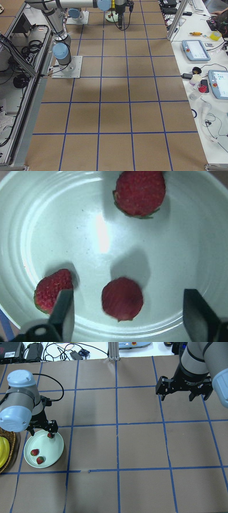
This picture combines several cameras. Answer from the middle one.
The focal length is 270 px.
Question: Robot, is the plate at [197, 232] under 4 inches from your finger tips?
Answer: yep

